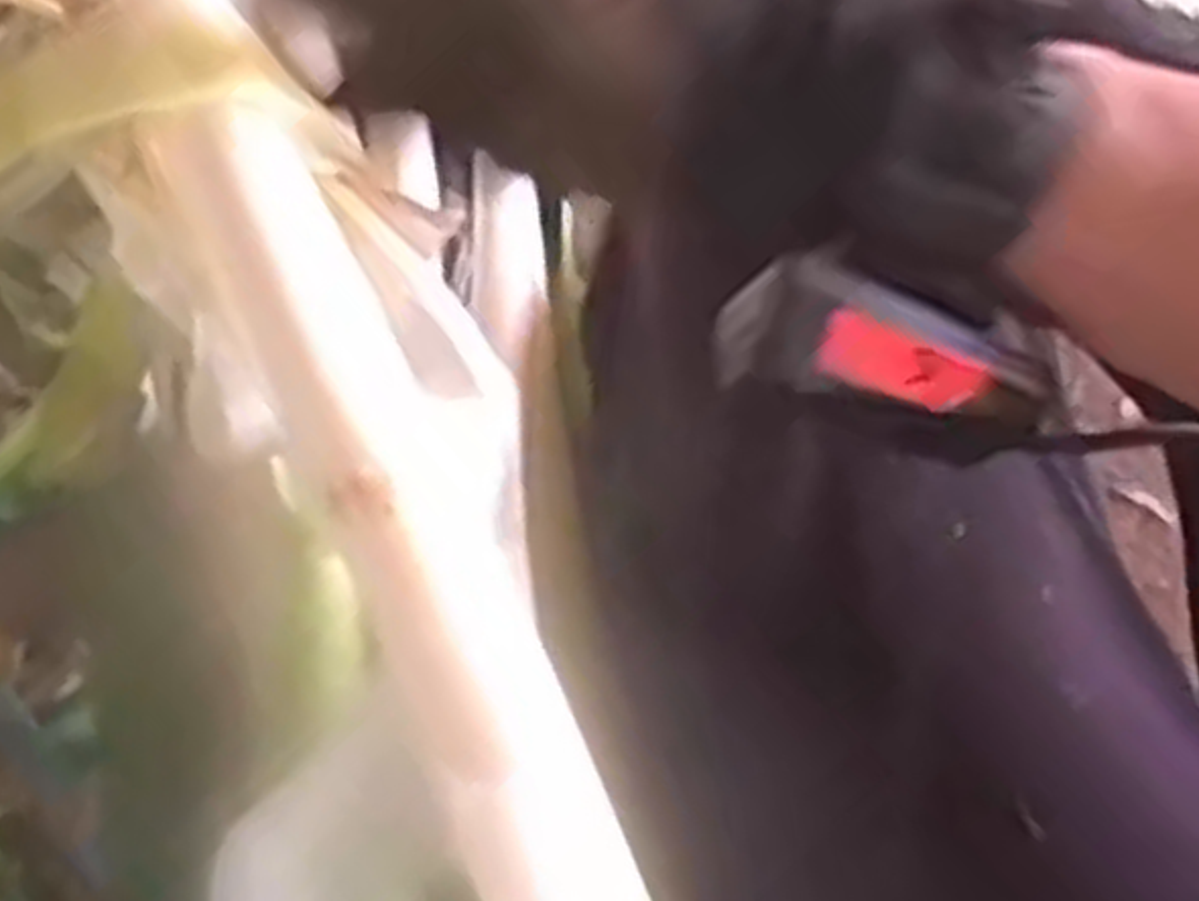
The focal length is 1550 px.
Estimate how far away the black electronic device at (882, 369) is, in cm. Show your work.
Edge pixels: (720, 308), (1048, 418)
True span ≈ 7.6 cm
Span in the image = √((1048 − 720)² + (418 − 308)²) = 346 px
Depth = focal length × true span / span in the image = 1550 × 7.6 / 346 = 34.0 cm
